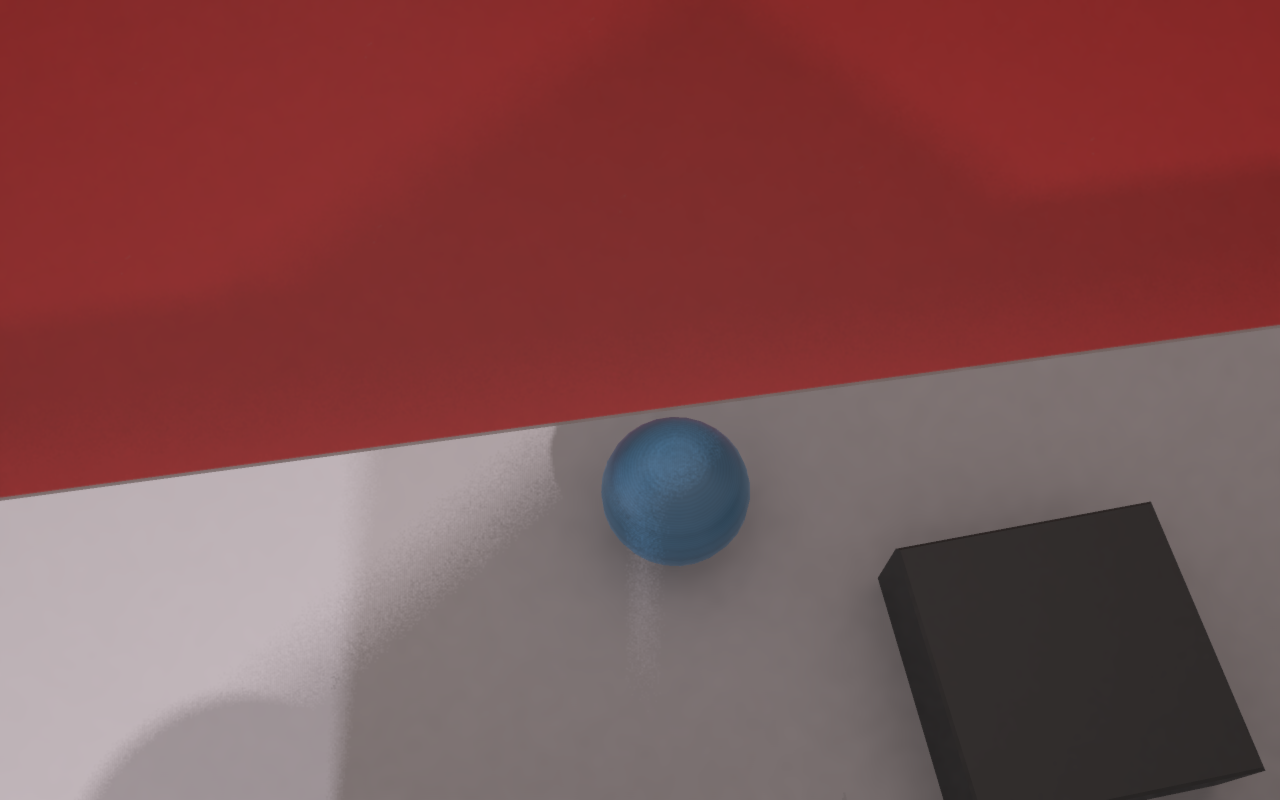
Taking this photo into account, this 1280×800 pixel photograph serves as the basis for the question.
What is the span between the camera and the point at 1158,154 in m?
1.151

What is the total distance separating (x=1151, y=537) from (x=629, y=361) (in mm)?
776

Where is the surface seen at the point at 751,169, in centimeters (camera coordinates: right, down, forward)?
(11.6, -23.9, 114.5)

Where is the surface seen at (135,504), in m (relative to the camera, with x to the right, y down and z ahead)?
(-0.145, 0.030, 0.316)

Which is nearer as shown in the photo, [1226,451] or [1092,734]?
[1092,734]

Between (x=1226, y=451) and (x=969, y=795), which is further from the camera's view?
(x=1226, y=451)

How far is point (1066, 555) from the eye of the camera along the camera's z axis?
0.281 metres

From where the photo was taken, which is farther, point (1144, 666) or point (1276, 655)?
point (1276, 655)

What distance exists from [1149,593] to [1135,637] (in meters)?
0.013

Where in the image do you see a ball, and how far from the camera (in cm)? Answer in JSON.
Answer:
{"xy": [675, 491], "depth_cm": 27.6}

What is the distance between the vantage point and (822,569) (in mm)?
307

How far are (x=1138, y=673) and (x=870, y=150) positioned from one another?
0.953m

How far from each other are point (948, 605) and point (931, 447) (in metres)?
0.061

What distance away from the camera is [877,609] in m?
0.302

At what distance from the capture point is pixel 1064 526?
285 millimetres

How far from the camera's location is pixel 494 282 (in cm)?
108.4

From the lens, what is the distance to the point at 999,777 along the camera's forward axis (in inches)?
10.12

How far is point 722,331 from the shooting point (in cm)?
105.8
